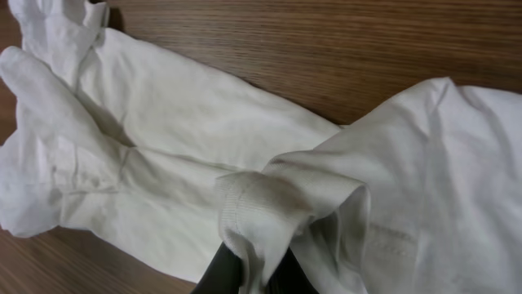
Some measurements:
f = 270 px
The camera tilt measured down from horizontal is 67 deg.
